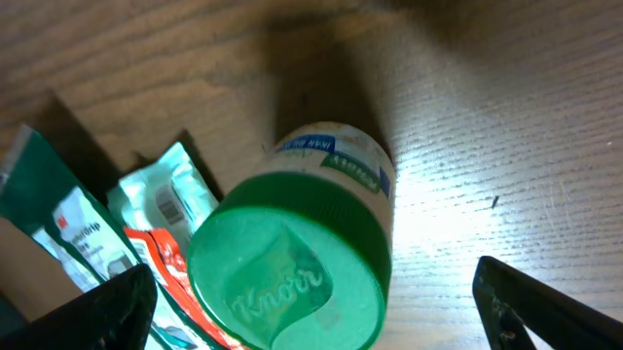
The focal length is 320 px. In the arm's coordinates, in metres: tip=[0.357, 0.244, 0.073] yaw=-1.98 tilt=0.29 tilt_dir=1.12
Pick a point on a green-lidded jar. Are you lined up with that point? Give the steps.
Green-lidded jar: pixel (290, 248)
Spot straight below the gripper: (307, 289)
Offset right in the picture ≈ -0.005 m
Offset up in the picture ≈ 0.015 m
Picture right, in the arm's axes = (cos(yaw), sin(yaw)) = (cos(-1.98), sin(-1.98)) = (-0.398, -0.917)
Picture up, in the arm's axes = (-sin(yaw), cos(yaw)) = (0.917, -0.398)
Move = offset right × picture right + offset up × picture up = -0.005 × (-0.398, -0.917) + 0.015 × (0.917, -0.398) = (0.016, -0.001) m
Goal = tip + move = (0.357, 0.244) + (0.016, -0.001) = (0.373, 0.243) m
Length of the move = √(0.016² + (-0.001)²) = 0.016 m
Lined up (within 0.02 m)? 0.016 < 0.02, so yes
